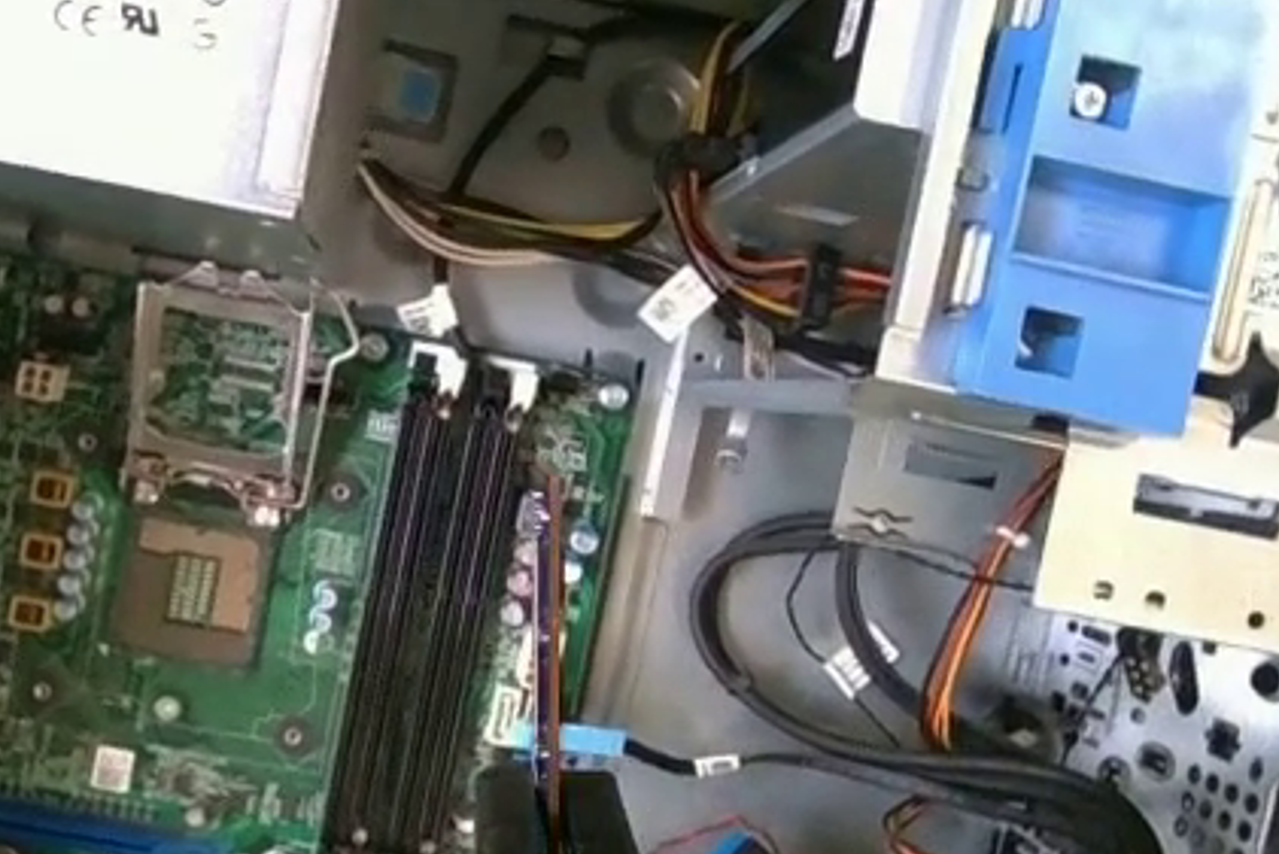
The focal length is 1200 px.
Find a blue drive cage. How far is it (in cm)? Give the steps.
Position in the image: (1119, 101)
Edge pixels: (977, 146), (1234, 206)
Size in pixels = sqrt((1234 - 977)**2 + (206 - 146)**2) = 264 px
True size ~ 4.5 cm
Depth = focal length * true size / size in pixels = 1200 * 4.5 / 264 = 20.5 cm
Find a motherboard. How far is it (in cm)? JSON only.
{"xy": [162, 606], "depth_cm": 35.1}
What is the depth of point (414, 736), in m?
0.355
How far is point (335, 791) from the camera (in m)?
0.355
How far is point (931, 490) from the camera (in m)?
0.320
